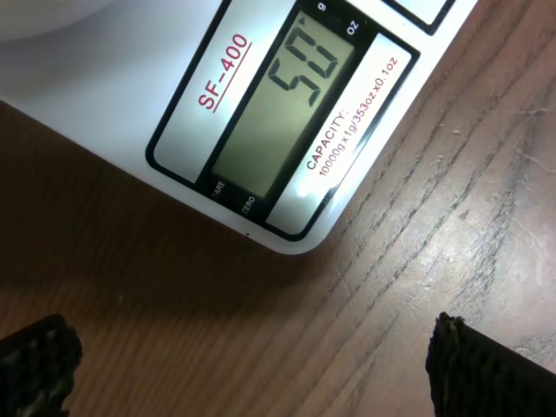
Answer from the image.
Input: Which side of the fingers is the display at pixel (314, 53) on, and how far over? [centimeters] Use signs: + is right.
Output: 1.8
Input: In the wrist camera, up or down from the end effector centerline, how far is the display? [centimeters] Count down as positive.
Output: -6.5
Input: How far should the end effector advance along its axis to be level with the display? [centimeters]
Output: 4.8
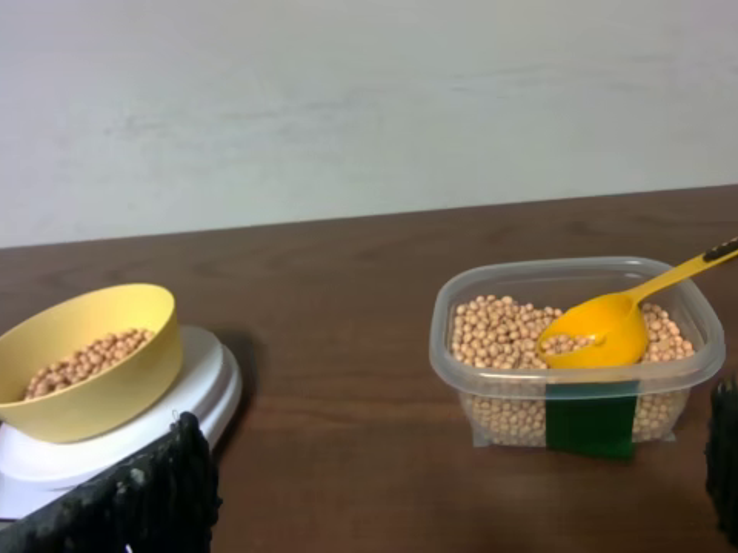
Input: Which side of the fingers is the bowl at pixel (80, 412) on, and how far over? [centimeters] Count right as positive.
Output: -20.5
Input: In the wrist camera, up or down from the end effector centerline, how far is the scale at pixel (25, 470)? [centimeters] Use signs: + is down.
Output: 15.4
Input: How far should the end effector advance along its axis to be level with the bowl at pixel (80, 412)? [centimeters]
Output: 14.8
